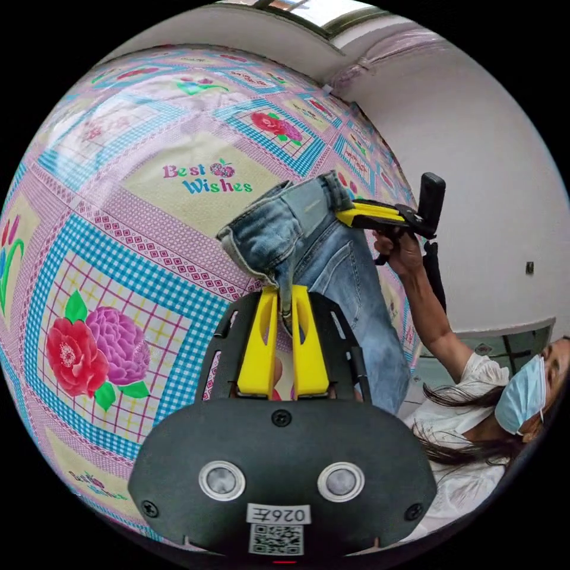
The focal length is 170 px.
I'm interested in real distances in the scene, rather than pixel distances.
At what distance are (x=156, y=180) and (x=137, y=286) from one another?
0.140 m

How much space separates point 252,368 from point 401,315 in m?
0.618

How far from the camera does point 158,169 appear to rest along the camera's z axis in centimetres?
14.9

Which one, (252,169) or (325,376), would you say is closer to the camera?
(325,376)

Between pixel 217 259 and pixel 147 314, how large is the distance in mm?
104

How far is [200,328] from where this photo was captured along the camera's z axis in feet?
0.569

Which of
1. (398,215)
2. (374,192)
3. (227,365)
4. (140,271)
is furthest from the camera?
(374,192)

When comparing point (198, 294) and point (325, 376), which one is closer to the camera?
point (325, 376)

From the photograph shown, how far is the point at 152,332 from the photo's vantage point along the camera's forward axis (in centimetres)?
14.0

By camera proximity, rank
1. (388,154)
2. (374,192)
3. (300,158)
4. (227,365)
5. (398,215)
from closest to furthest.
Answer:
(227,365), (398,215), (300,158), (374,192), (388,154)

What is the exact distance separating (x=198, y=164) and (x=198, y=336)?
0.790 ft

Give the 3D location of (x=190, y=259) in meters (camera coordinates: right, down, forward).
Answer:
(-0.113, -0.036, 0.174)

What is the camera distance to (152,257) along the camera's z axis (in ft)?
0.484

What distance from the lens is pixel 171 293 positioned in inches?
6.22

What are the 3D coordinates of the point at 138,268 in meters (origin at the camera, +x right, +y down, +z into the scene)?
(-0.162, -0.024, 0.137)

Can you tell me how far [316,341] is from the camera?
8.2cm

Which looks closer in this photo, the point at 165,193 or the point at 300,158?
the point at 165,193

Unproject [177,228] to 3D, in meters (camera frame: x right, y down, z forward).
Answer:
(-0.131, -0.073, 0.167)

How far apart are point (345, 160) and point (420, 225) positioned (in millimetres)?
418

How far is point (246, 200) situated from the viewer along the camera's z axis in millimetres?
225

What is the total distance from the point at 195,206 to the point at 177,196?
0.028 metres

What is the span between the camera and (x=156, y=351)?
13.9 cm

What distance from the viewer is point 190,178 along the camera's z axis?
0.177 metres
